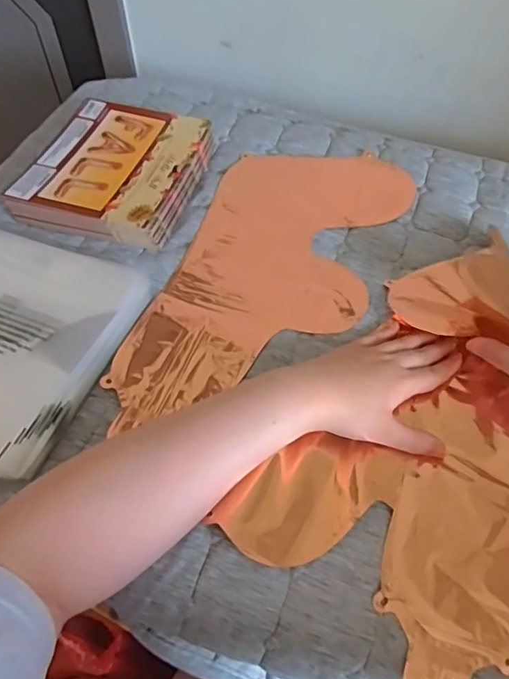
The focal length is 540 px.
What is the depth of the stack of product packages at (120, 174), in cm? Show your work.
Opposite edges: (13, 182), (178, 221)
Physical size ≈ 19.8 cm
Apparent size = √((178 − 13)² + (221 − 182)²) = 170 px
Depth = focal length × physical size / apparent size = 540 × 19.8 / 170 = 62.9 cm
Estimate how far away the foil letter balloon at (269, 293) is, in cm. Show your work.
Opposite edges: (279, 155), (109, 436)
Physical size ≈ 34.7 cm
Apparent size = √((279 − 109)² + (436 − 155)²) = 328 px
Depth = focal length × physical size / apparent size = 540 × 34.7 / 328 = 57.1 cm
